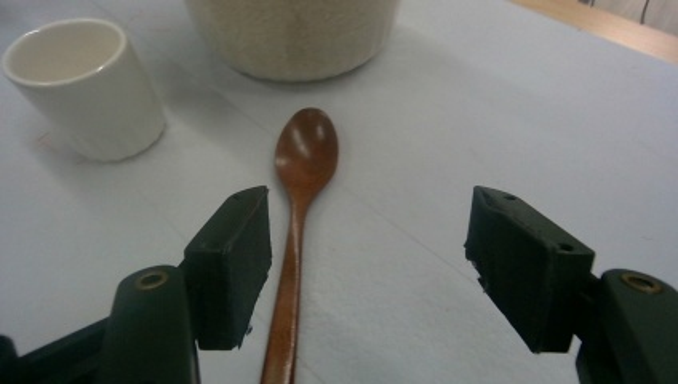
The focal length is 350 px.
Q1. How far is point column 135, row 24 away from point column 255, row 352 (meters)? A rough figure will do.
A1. 0.32

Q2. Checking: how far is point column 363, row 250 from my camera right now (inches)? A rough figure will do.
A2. 8

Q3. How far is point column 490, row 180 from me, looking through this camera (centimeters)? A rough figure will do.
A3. 24

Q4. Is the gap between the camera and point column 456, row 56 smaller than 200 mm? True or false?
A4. False.

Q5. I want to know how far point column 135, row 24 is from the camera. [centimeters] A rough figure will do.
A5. 33

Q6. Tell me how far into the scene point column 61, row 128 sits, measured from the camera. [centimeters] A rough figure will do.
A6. 21

